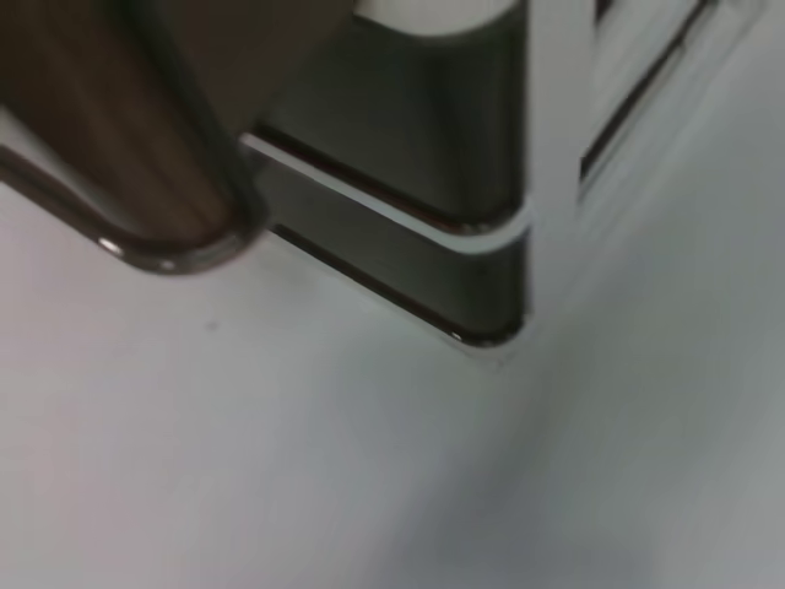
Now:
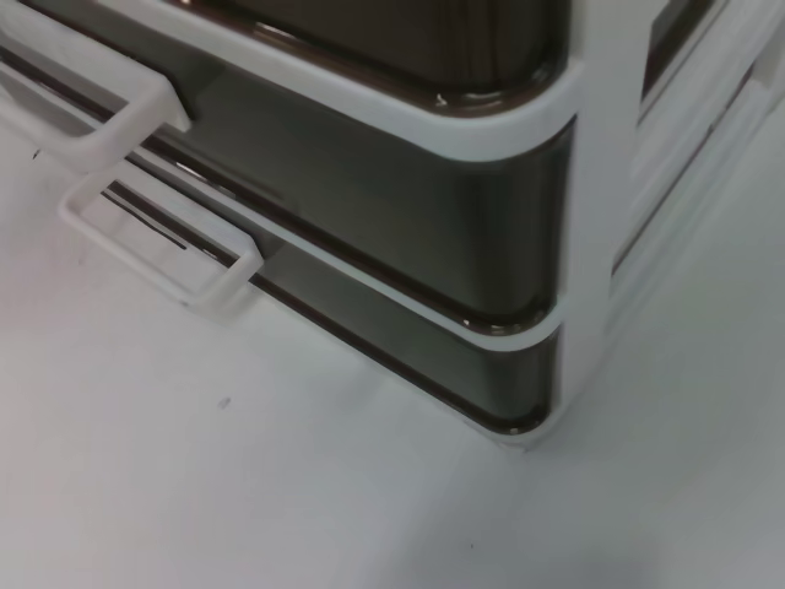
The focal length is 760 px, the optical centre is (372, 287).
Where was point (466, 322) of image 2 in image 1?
[436, 222]
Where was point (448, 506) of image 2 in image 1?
[424, 417]
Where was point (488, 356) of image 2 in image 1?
[458, 260]
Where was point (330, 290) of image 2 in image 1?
[307, 206]
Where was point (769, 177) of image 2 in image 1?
[741, 96]
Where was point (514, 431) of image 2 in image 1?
[487, 343]
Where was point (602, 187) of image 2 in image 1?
[565, 78]
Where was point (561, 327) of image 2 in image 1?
[529, 228]
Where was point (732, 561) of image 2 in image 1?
[697, 463]
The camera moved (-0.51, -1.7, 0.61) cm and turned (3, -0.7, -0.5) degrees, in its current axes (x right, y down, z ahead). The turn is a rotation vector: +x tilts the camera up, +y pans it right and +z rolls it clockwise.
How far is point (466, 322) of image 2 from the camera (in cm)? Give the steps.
Match in image 1: (436, 222)
Lens distortion: small
Corrected for the turn = (436, 222) rotated by (-3, 0.7, 0.5) degrees = (446, 262)
Parallax in y = 262 - 322 = -60 px
Pixels from centre = 262 - 287 = -25 px
Depth = (focal length * move down - pixels from centre * move ahead) / parallax = (760 * (-1.7) - (-25) * 0.61) / (-60) = (-1292 - (-15.25)) / (-60) = -1276.75 / (-60) = 21.3 cm
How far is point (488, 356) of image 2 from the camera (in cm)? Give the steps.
Match in image 1: (458, 260)
Lens distortion: small
Corrected for the turn = (458, 260) rotated by (-3, 0.7, 0.5) degrees = (467, 301)
Parallax in y = 301 - 356 = -55 px
Pixels from centre = 301 - 287 = 14 px
Depth = (focal length * move down - pixels from centre * move ahead) / parallax = (760 * (-1.7) - 14 * 0.61) / (-55) = (-1292 - 8.54) / (-55) = -1300.54 / (-55) = 23.6 cm
